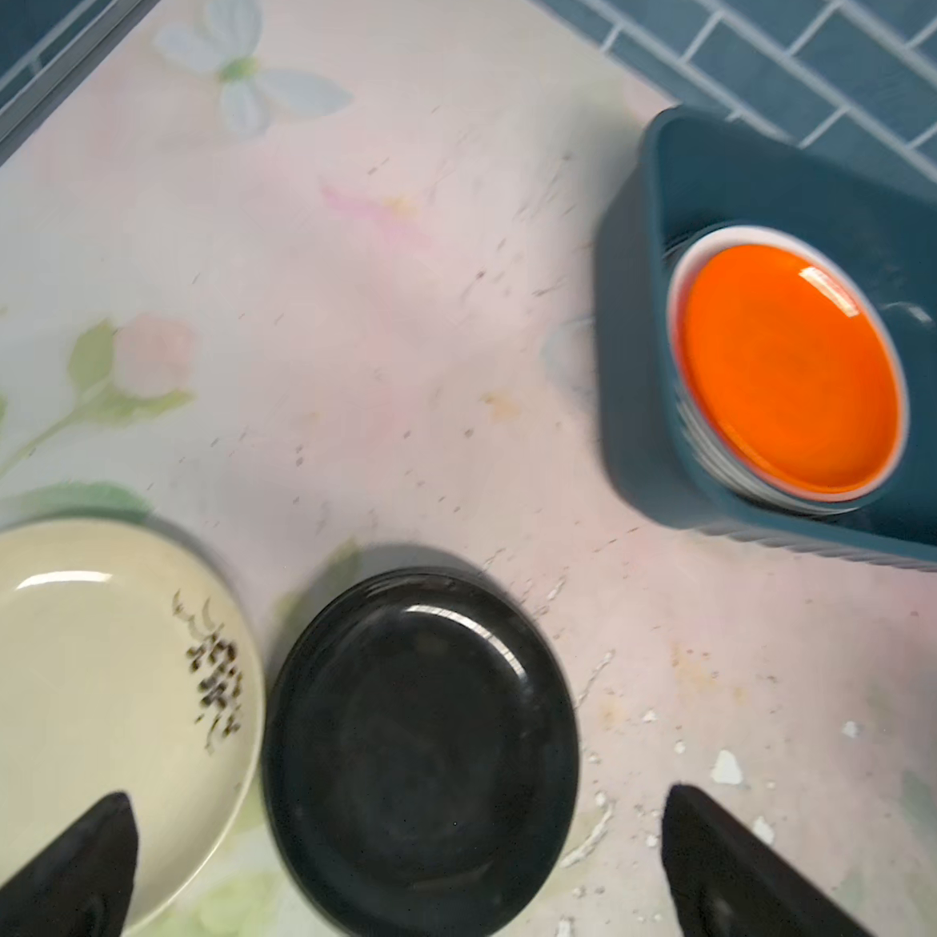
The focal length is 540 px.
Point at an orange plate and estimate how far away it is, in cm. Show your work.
Pixel: (782, 351)
Edges: (716, 255), (864, 487)
Size in pixels = √((864 - 716)² + (487 - 255)²) = 275 px
Actual size ≈ 15.2 cm
Depth = focal length · actual size / size in pixels = 540 · 15.2 / 275 = 29.8 cm
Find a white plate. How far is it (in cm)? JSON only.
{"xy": [41, 638], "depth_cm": 22.7}
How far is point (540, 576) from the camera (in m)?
0.301
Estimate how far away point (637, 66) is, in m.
0.466
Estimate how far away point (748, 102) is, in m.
0.456
